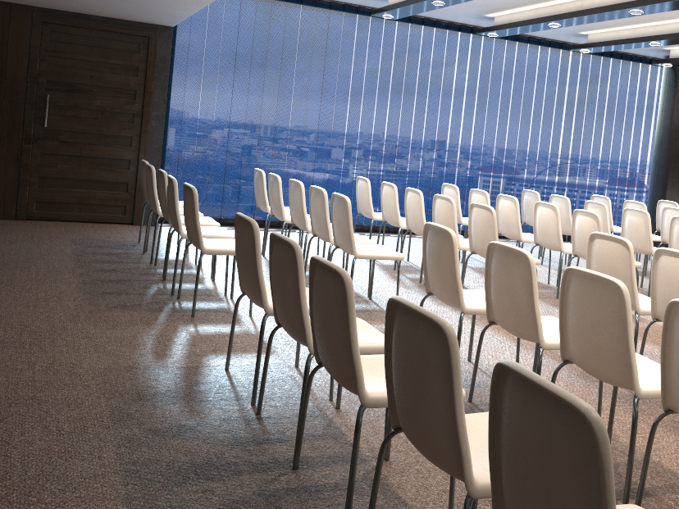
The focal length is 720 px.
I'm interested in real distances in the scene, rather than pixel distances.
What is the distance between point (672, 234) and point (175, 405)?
5542mm

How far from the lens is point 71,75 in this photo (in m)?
8.21

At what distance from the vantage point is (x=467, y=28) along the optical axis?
10.2 m

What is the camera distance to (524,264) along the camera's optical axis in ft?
11.4

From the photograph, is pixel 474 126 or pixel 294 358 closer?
pixel 294 358

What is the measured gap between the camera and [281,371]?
13.6 ft

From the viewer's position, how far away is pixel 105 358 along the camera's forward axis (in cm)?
405

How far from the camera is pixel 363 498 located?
2.83 meters

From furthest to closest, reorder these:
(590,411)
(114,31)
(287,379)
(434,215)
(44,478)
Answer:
(114,31) → (434,215) → (287,379) → (44,478) → (590,411)

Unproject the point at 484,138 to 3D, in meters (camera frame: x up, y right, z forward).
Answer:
(1.74, 2.18, 10.69)

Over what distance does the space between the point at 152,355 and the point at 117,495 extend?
1.56 m

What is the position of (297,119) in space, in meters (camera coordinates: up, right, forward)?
(1.82, -0.57, 9.55)

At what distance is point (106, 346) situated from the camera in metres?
4.25

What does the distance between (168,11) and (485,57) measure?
16.7 feet

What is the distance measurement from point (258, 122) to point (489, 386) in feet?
19.8

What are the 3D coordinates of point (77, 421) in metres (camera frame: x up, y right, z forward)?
(-0.72, -1.14, 3.23)

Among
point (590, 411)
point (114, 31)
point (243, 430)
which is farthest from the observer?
point (114, 31)

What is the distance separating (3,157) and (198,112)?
2334mm

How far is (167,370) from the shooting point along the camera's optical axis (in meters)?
3.97

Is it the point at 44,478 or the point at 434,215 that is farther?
the point at 434,215

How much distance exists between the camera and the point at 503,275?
3582 millimetres

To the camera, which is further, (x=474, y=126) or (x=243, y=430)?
(x=474, y=126)

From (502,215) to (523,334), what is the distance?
4.26m
